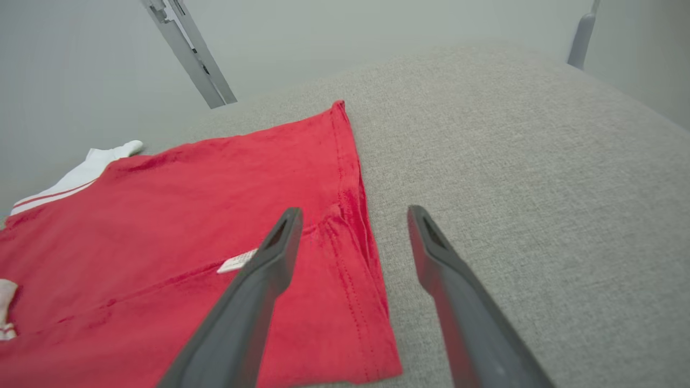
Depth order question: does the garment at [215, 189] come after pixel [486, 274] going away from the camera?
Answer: Yep.
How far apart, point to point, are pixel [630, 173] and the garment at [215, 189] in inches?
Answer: Approximately 12.5 in.
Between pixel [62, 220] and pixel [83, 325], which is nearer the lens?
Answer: Pixel [83, 325] is the nearer one.
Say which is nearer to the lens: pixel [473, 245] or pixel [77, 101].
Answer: The closer one is pixel [473, 245].
